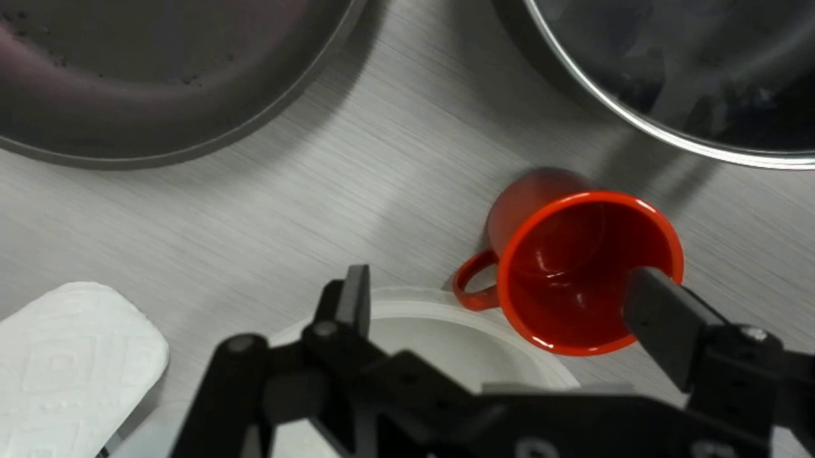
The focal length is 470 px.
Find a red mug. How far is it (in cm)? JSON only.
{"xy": [575, 233], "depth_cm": 29.6}
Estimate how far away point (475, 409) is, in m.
0.083
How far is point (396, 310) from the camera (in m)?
0.256
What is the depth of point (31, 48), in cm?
28.2
